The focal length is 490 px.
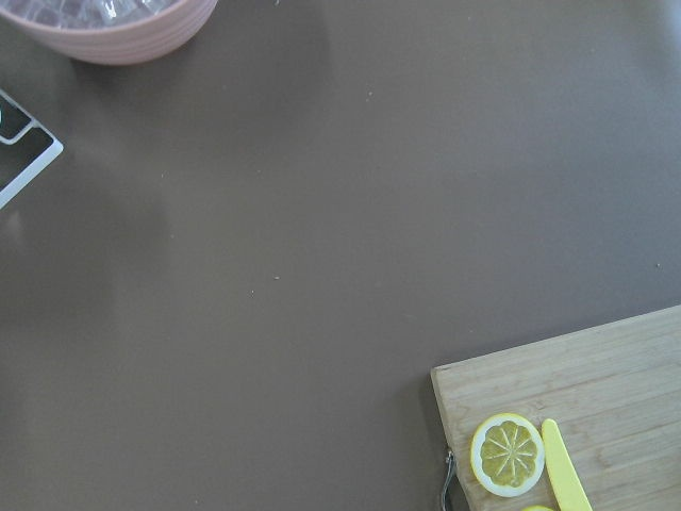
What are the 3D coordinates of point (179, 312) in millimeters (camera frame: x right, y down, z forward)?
(-127, 42, 388)

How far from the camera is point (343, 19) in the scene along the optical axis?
1.495ft

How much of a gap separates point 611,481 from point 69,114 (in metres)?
0.526

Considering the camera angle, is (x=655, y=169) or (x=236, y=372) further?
(x=655, y=169)

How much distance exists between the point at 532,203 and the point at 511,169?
36 mm

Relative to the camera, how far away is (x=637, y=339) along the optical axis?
1.331 ft

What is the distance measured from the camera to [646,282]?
434 mm

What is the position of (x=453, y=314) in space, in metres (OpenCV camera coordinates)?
(0.093, 0.047, 0.410)

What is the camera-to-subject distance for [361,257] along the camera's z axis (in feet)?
1.352

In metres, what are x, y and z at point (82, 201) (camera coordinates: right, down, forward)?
(-0.208, -0.046, 0.398)

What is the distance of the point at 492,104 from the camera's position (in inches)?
17.87

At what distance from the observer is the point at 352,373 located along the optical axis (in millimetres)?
392

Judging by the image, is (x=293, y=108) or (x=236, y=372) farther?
(x=293, y=108)

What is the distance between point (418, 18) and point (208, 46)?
0.196m

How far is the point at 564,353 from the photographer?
39.8cm

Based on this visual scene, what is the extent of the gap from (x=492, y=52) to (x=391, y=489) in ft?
1.291

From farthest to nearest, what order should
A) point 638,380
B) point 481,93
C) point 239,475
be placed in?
point 481,93
point 638,380
point 239,475

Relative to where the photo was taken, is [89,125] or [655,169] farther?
[655,169]

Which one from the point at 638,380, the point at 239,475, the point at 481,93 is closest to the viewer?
the point at 239,475

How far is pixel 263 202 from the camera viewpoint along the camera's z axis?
413mm

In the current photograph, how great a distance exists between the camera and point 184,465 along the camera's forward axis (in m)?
0.366

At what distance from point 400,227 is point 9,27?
1.236 feet

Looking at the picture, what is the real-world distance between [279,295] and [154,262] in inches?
4.02
